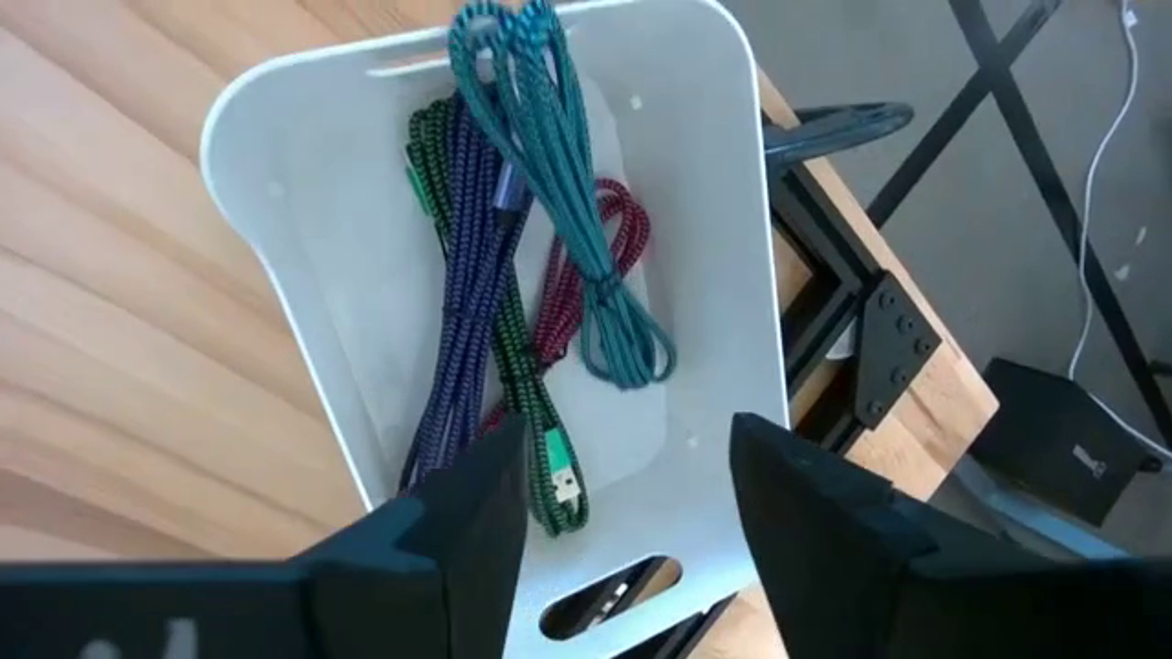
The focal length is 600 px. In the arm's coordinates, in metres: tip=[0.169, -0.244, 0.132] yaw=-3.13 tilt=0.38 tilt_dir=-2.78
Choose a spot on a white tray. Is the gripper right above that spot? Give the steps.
White tray: pixel (722, 218)
Spot straight below the gripper: (501, 317)
Offset right in the image ≈ 0.069 m
Offset up in the image ≈ 0.034 m
Image right, in the arm's axes = (cos(yaw), sin(yaw)) = (cos(-3.13), sin(-3.13)) = (-1.000, -0.012)
Image up, in the arm's axes = (-sin(yaw), cos(yaw)) = (0.012, -1.000)
Move = offset right × image right + offset up × image up = 0.069 × (-1.000, -0.012) + 0.034 × (0.012, -1.000) = (-0.069, -0.035) m
Target = tip + move = (0.169, -0.244) + (-0.069, -0.035) = (0.100, -0.279) m
Length of the move = √((-0.069)² + (-0.035)²) = 0.077 m
Lined up (within 0.02 m)? 0.077 ≥ 0.02, so no
